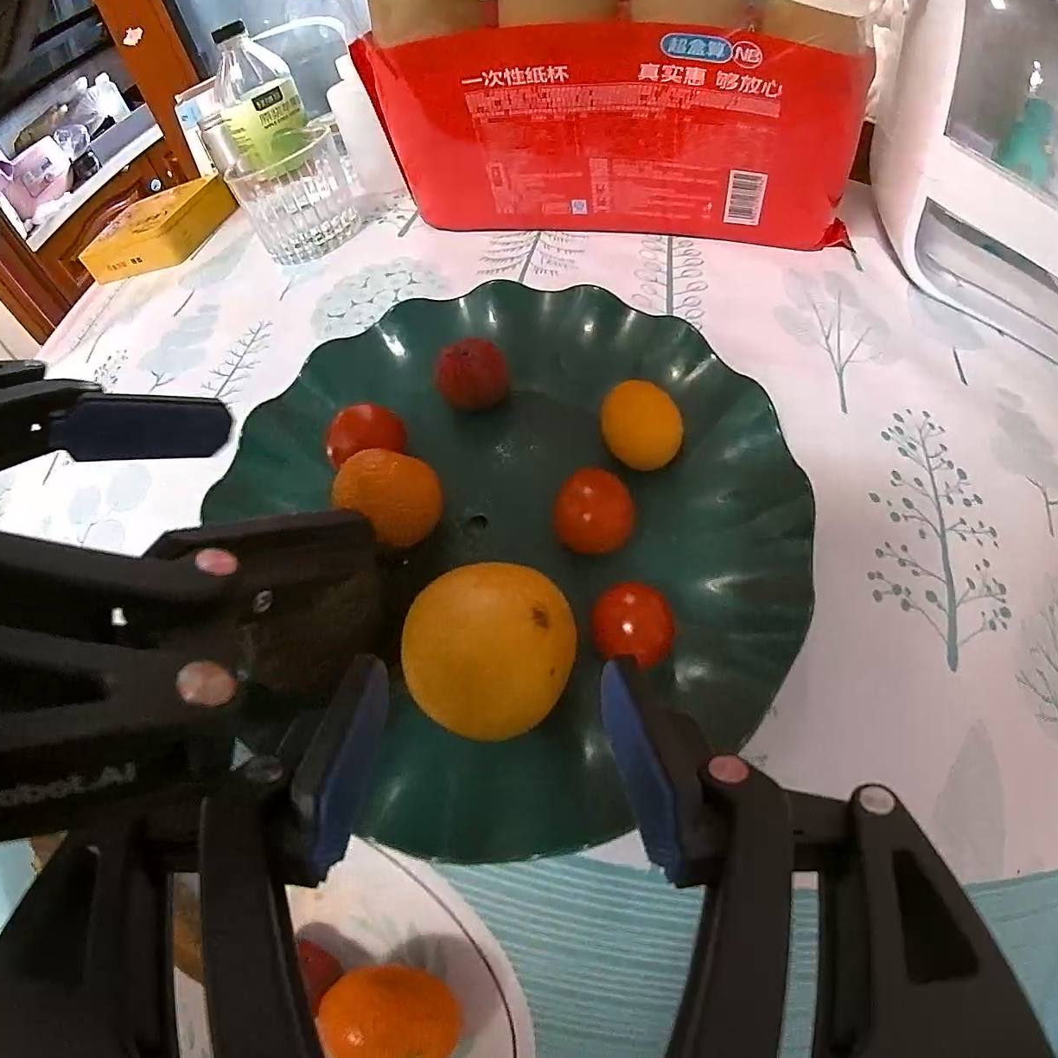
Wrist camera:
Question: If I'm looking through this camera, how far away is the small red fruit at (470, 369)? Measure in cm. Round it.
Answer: Approximately 22 centimeters.

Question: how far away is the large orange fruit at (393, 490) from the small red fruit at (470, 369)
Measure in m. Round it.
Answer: Approximately 0.07 meters.

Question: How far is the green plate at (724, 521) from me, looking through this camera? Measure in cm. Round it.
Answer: Approximately 18 centimeters.

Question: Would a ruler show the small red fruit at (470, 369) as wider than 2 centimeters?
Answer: Yes.

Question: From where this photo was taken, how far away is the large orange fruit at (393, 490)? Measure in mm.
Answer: Approximately 177 millimeters.

